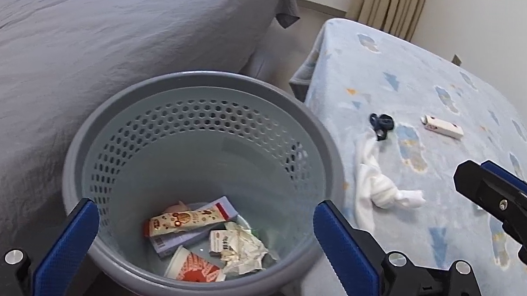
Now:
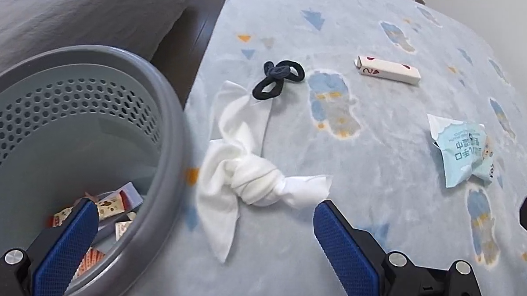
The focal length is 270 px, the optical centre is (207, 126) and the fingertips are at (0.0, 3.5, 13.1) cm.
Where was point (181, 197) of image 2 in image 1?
[342, 200]
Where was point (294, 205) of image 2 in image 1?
[407, 207]
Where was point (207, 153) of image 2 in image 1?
[361, 171]
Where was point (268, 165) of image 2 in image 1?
[391, 182]
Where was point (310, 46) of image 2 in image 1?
[393, 103]
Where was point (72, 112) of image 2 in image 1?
[201, 128]
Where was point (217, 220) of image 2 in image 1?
[366, 214]
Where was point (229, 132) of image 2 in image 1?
[369, 159]
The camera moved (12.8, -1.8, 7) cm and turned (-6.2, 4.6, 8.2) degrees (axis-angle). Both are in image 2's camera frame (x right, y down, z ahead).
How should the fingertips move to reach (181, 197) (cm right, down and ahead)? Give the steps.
In image 1: (342, 200)
Lens distortion: too large to triangulate
Depth ≈ 16.3 cm
Right of the camera = (x − centre x) × depth / focal length = (181 − 207) × 16.3 / 270 = -1.6 cm
Down from the camera = (y − centre y) × depth / focal length = (197 − 126) × 16.3 / 270 = 4.3 cm
From the fingertips = (right, down, depth) − fingertips = (-1.6, 4.3, 16.3) − (0.0, 3.5, 13.1) = (-1.6, 0.8, 3.2) cm
Between the fingers? no
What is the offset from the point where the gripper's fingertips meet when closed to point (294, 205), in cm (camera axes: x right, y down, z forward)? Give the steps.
In image 1: (407, 207)
Lens distortion: too large to triangulate
Depth ≈ 14.4 cm
Right of the camera ≈ 5.0 cm
Down from the camera ≈ 4.5 cm
From the fingertips = (right, down, depth) − fingertips = (5.0, 4.5, 14.4) − (0.0, 3.5, 13.1) = (5.0, 1.0, 1.3) cm
Between the fingers? no
